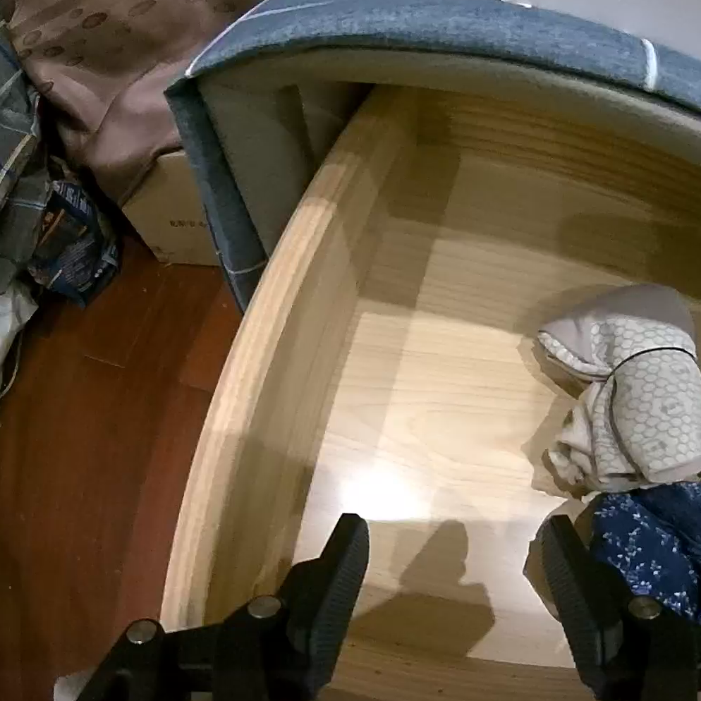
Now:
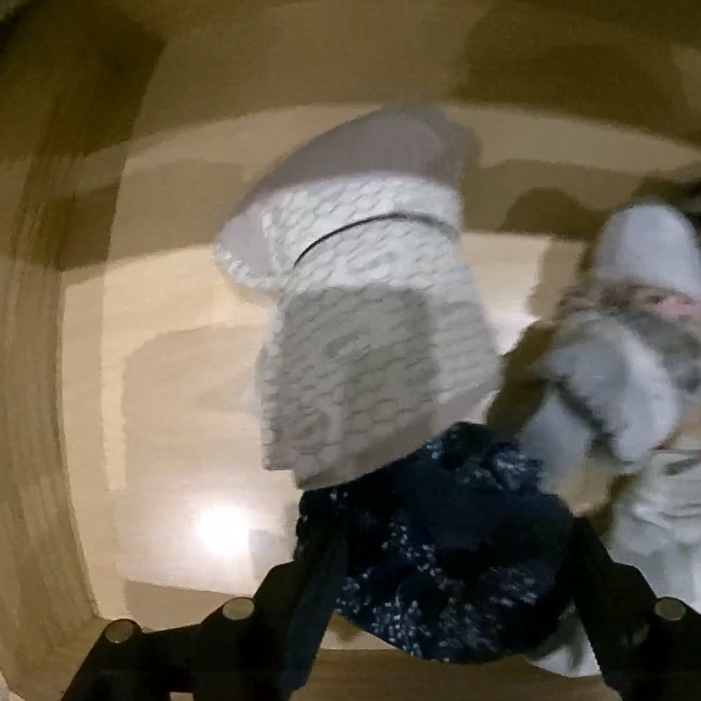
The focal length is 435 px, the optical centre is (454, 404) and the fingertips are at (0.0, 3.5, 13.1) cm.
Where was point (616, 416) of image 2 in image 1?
out of view
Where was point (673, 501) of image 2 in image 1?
out of view
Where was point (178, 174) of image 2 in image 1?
[484, 269]
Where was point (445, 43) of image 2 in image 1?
[651, 241]
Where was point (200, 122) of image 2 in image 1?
[502, 238]
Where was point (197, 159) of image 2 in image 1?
[499, 264]
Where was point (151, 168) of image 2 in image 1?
[458, 253]
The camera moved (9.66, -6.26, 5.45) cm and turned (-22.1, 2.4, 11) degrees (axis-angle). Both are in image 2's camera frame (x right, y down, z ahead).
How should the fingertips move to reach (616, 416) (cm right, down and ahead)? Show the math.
In image 1: out of view, so can't triangulate
Estimated depth ≈ 11.9 cm
Right of the camera ≈ 4.7 cm
Down from the camera ≈ 0.3 cm
From the fingertips = (right, down, depth) − fingertips = (4.7, 0.3, 11.9) − (0.0, 3.5, 13.1) = (4.7, -3.2, -1.2) cm
Is that point where the fingertips would close? no
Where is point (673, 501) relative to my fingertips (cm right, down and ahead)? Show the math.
In image 1: out of view, so can't triangulate
Estimated depth ≈ 14.2 cm
Right of the camera ≈ 8.0 cm
Down from the camera ≈ 3.5 cm
From the fingertips = (right, down, depth) − fingertips = (8.0, 3.5, 14.2) − (0.0, 3.5, 13.1) = (8.0, 0.0, 1.1) cm
Is that point where the fingertips would close? no
